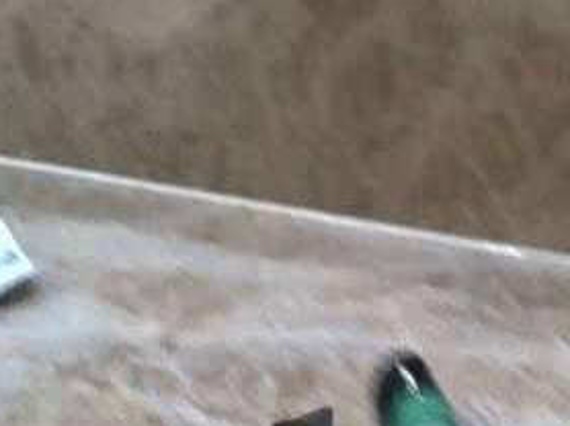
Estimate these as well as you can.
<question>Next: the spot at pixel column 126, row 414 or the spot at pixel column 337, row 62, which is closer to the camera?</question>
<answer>spot at pixel column 126, row 414</answer>
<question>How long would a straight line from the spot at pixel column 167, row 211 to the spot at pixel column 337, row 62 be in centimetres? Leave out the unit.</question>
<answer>12.0</answer>
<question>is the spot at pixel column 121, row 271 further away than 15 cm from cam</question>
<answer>yep</answer>
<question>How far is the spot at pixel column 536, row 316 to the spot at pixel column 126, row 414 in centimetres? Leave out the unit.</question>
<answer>18.6</answer>
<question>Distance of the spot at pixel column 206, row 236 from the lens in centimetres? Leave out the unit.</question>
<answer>38.6</answer>
